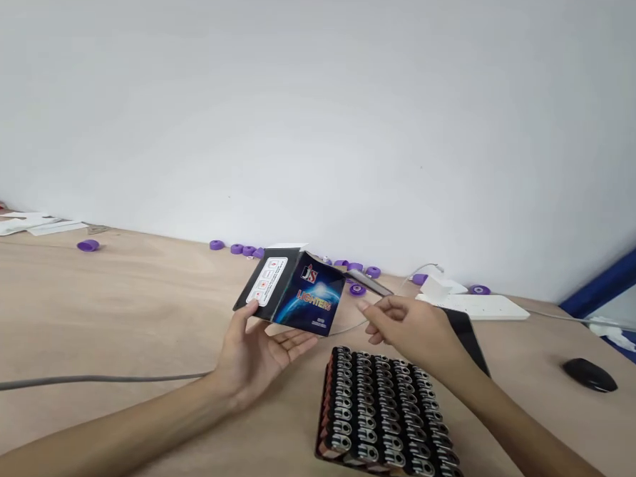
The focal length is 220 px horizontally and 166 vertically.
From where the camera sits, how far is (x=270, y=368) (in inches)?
10.12

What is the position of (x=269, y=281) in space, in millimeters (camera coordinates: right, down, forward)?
(-65, 75, 287)

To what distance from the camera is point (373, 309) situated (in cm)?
26.5

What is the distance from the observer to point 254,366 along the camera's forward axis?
9.78 inches

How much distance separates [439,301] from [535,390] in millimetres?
202

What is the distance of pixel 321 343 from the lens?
0.395 meters

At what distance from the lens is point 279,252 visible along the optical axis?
31.3 centimetres

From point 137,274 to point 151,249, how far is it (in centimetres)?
13.1

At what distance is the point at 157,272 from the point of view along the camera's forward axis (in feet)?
1.694

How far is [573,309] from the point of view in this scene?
2.078 ft

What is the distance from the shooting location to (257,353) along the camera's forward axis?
26.7 centimetres

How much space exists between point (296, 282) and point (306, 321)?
0.068 m

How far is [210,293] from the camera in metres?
0.473

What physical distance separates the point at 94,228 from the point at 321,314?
86.2 centimetres

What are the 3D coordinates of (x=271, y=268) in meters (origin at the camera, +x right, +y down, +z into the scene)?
(-0.066, 0.056, 0.303)

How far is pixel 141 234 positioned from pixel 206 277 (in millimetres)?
384

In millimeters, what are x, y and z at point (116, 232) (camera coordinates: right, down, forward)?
(-677, -25, 679)
